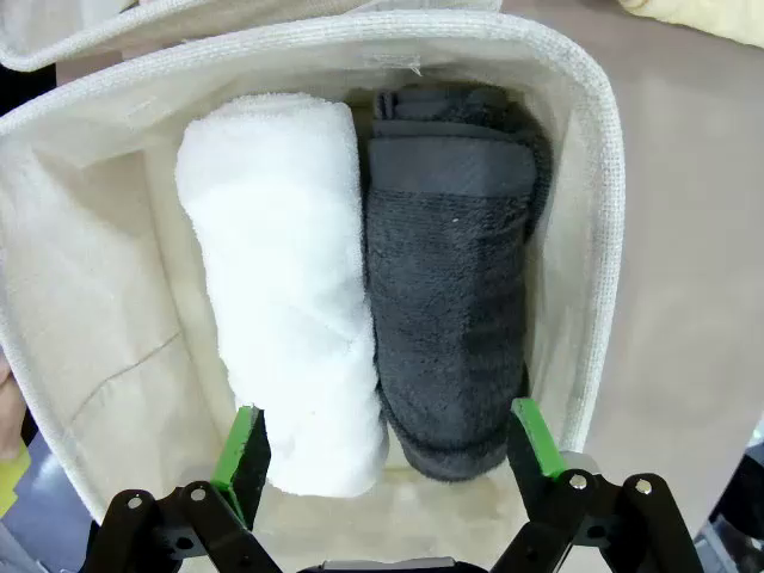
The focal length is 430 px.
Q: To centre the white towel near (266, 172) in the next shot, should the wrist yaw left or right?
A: left
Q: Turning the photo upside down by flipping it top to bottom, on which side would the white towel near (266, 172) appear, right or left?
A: left
